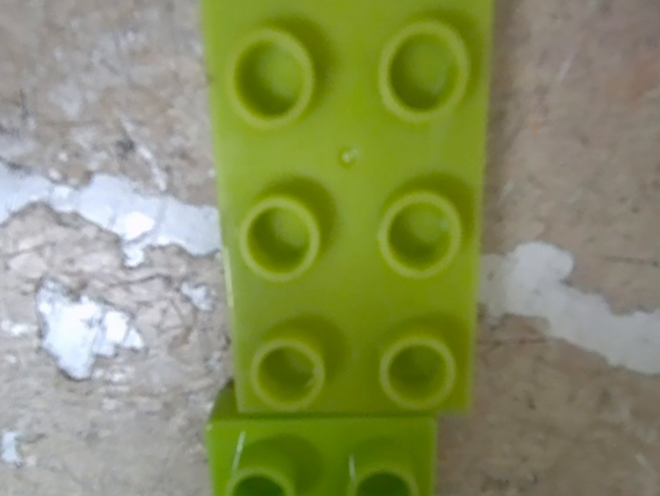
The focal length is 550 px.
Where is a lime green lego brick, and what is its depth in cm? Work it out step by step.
Position in the image: (343, 73)
Endpoints: (211, 113), (486, 113)
Span in the image = 486 - 211 = 275 px
True span: about 3.1 cm
Depth = focal length * true span / span in the image = 550 * 3.1 / 275 = 6.2 cm
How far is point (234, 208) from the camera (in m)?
0.066
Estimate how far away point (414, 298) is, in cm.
6.8
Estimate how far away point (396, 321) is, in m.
0.069
